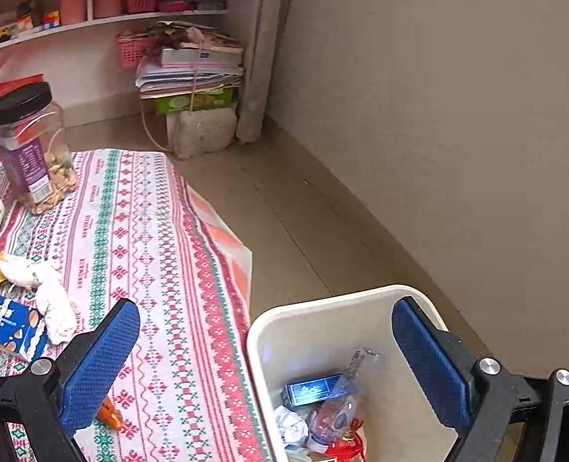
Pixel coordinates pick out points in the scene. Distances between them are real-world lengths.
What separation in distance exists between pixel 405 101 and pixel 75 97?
1.183 metres

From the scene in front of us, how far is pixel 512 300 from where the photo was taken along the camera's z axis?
1.437 ft

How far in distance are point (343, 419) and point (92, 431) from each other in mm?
347

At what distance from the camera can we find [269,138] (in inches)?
41.39

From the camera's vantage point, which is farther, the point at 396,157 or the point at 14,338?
the point at 396,157

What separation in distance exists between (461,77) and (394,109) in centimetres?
18.0

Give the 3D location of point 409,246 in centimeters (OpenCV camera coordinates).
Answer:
(27.8, 3.7, 65.1)

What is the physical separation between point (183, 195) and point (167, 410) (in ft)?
1.104

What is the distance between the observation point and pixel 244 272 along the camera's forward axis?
0.445 metres

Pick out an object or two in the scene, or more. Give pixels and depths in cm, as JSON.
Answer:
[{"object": "plastic bottle", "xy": [335, 411], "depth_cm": 40.1}]

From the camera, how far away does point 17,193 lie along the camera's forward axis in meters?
0.327

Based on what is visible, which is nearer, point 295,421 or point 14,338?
point 14,338

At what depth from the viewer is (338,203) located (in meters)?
0.839

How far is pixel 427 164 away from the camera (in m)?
0.561

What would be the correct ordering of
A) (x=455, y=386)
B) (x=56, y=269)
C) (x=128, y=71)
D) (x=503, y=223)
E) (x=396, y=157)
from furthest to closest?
(x=128, y=71) → (x=396, y=157) → (x=503, y=223) → (x=56, y=269) → (x=455, y=386)

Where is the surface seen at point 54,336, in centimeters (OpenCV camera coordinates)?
(-21.0, 10.1, 21.6)

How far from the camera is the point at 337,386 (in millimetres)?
392

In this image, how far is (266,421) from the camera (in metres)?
0.225
